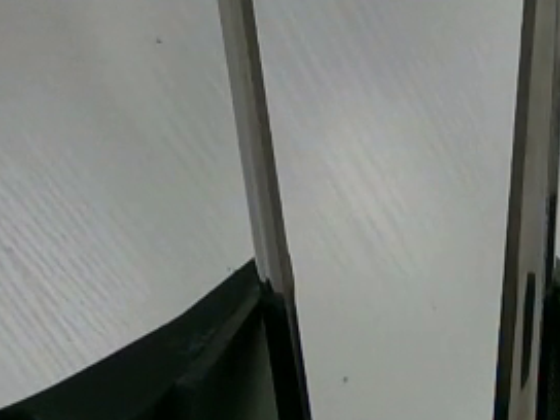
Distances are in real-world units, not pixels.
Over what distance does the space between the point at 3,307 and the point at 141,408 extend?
0.244 metres

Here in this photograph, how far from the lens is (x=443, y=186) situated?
11.74 inches

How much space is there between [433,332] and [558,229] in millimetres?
64

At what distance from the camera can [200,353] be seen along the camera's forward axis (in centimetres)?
10.0

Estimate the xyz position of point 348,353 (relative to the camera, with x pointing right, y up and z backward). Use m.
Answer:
(0.028, -0.056, -0.320)

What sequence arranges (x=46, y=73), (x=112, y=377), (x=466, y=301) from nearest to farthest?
(x=112, y=377)
(x=46, y=73)
(x=466, y=301)

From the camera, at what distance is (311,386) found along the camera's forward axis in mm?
325

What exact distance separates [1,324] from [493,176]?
0.622 ft

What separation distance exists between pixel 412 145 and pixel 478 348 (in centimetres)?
9.1

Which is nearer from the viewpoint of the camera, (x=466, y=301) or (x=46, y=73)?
(x=46, y=73)

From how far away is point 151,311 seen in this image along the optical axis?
0.312 m

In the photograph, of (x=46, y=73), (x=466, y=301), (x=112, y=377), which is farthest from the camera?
(x=466, y=301)

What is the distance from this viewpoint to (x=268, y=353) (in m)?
0.129

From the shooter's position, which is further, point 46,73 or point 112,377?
point 46,73

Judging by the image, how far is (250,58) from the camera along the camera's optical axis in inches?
11.09

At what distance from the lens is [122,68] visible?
0.926 ft

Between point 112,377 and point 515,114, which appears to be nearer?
point 112,377

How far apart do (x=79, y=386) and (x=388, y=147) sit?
0.702 ft

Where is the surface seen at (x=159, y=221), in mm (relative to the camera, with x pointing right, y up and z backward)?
(-42, -4, -301)

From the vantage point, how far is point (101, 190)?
0.973ft

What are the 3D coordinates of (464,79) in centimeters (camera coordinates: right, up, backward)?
(6.7, 4.7, -28.5)

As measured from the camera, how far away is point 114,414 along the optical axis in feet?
0.264

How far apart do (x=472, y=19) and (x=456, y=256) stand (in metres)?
0.091
